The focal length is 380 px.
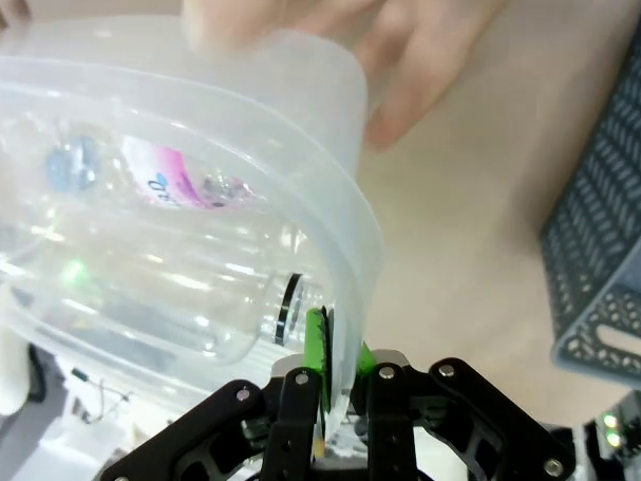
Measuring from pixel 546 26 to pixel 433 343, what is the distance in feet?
1.12

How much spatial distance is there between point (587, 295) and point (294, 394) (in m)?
0.20

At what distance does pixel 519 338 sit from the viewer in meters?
0.38

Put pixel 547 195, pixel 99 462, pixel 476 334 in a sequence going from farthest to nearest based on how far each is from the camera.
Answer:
pixel 99 462 > pixel 476 334 > pixel 547 195

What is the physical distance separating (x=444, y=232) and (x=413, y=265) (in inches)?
1.90

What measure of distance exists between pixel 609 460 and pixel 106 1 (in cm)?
237.6

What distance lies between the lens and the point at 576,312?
202mm

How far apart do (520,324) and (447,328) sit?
0.08 meters

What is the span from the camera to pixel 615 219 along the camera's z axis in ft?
0.62

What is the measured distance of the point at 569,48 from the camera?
0.678 ft

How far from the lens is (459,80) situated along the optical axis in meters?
0.25

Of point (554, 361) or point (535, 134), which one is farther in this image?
point (535, 134)

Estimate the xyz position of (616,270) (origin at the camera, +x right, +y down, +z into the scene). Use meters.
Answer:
(0.167, 0.016, 0.171)

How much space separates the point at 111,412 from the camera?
922 millimetres

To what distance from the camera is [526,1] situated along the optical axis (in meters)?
0.20

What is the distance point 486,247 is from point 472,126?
0.381 ft

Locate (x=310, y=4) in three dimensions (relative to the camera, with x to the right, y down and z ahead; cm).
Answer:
(-0.7, -16.7, 23.6)

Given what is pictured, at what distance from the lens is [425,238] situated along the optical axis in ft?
1.10

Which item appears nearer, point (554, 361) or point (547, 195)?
point (554, 361)

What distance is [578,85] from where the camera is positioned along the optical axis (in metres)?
0.22

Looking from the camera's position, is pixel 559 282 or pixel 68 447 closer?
pixel 559 282

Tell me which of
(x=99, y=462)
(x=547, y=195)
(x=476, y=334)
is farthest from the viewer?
(x=99, y=462)

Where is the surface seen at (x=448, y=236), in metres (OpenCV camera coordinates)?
(0.113, -0.004, 0.327)
